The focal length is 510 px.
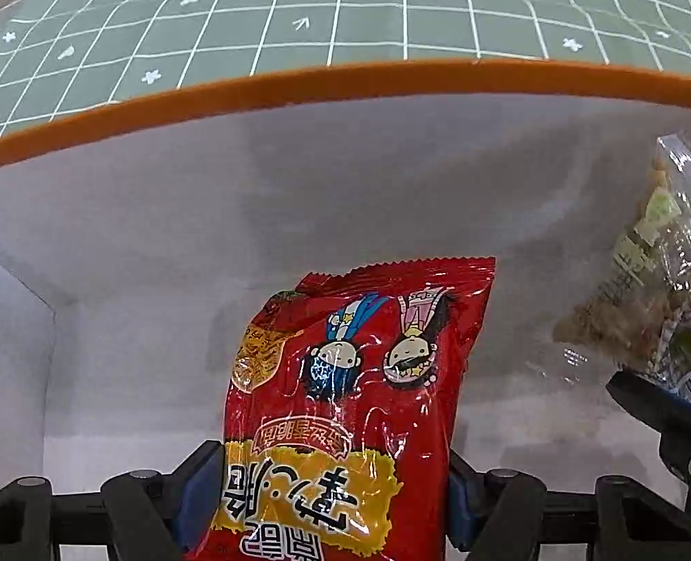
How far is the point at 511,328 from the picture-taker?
21.6 centimetres

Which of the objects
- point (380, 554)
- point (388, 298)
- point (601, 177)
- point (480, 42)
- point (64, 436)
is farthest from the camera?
point (480, 42)

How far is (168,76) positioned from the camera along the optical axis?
12.30 inches

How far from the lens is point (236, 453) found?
13.0 centimetres

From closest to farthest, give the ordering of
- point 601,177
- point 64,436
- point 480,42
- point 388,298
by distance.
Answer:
point 388,298 < point 601,177 < point 64,436 < point 480,42

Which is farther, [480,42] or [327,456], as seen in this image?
[480,42]

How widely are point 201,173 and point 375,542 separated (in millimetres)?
128

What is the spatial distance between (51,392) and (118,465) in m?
0.052

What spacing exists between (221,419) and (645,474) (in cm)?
18.8

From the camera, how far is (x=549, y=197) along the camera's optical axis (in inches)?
7.62

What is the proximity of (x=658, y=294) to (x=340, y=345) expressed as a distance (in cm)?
8.6

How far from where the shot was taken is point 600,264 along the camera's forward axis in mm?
220

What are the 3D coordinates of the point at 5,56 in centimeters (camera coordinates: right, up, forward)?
(-30.0, 21.1, 35.6)

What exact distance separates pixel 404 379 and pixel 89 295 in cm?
17.6

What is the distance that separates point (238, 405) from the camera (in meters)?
0.142

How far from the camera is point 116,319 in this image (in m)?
0.228

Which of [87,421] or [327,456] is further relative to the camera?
[87,421]

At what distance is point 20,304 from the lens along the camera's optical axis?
206 millimetres

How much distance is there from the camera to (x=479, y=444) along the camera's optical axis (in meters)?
0.197

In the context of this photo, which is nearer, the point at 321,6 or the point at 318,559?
the point at 318,559

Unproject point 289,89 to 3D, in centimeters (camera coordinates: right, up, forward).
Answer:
(-1.6, 5.6, 14.1)

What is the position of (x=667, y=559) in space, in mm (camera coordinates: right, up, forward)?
(48, -39, 55)

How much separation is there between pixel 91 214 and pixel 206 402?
94mm
